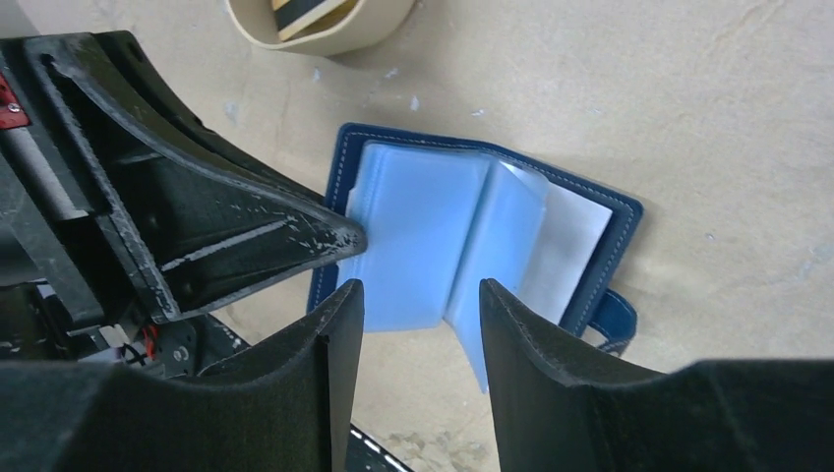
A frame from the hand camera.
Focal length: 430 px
which way to nudge the arm for the wallet, left or right
[A] right
[B] left
A
How much more must the gripper move forward for its fingers to be level with the wallet?
[A] 0.08m
[B] 0.06m
B
